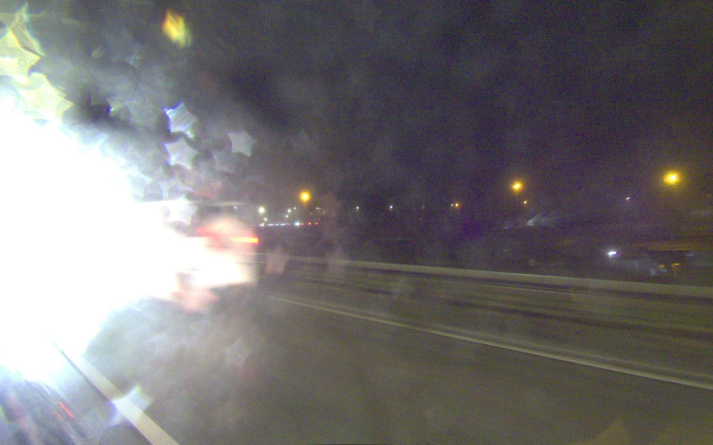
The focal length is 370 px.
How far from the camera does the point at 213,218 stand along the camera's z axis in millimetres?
5661

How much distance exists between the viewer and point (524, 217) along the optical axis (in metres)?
11.3

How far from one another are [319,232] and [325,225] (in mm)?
751

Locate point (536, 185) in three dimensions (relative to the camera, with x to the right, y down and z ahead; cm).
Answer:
(544, -101, 1083)

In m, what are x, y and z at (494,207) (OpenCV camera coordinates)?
(4.48, -0.42, 11.57)

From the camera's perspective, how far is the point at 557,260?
28.0ft

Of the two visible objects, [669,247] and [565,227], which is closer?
[669,247]

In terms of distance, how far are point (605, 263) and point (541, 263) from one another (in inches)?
48.3

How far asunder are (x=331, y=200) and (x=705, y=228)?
1232 cm

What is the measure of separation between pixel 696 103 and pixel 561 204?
15.3 feet

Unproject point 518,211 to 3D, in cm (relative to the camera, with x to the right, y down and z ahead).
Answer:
(569, -32, 1257)

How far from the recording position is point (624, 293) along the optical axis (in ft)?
13.9

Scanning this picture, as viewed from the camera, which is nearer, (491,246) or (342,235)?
(491,246)

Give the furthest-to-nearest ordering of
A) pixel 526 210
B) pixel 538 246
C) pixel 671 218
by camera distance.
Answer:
pixel 526 210
pixel 538 246
pixel 671 218

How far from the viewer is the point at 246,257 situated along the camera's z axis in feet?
19.8

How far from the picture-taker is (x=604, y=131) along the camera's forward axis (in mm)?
11422

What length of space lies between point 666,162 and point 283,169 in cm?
1212

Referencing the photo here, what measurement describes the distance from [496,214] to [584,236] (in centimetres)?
295

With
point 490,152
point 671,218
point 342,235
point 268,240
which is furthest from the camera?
point 342,235

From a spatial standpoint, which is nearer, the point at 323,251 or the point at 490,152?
the point at 490,152

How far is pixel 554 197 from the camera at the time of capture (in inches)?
439

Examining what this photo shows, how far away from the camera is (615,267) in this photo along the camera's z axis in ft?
26.4

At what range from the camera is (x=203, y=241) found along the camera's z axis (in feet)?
18.2
